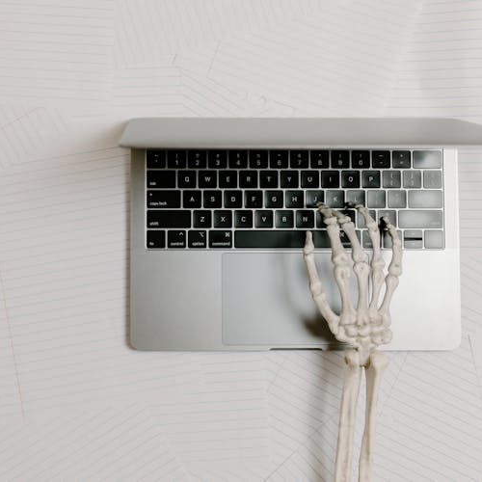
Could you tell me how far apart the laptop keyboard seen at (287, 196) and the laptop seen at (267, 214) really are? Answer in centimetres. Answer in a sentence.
Between the laptop keyboard seen at (287, 196) and the laptop seen at (267, 214), the distance is 2.4 cm.

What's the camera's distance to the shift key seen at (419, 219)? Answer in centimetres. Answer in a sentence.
Seen from the camera, the shift key seen at (419, 219) lies at a depth of 65.7 cm.

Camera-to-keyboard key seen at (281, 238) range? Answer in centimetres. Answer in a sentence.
The range from the camera to the keyboard key seen at (281, 238) is 65.8 cm.

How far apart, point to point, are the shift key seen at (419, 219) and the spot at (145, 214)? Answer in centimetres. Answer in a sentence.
The estimated distance from the spot at (145, 214) to the shift key seen at (419, 219) is 24.1 cm.

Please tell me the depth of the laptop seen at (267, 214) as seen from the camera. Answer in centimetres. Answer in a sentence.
The distance between the camera and the laptop seen at (267, 214) comes out to 65.8 cm.

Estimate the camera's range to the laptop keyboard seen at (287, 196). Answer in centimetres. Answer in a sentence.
In camera coordinates, the laptop keyboard seen at (287, 196) has a depth of 65.8 cm.

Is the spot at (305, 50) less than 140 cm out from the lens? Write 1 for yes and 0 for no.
1

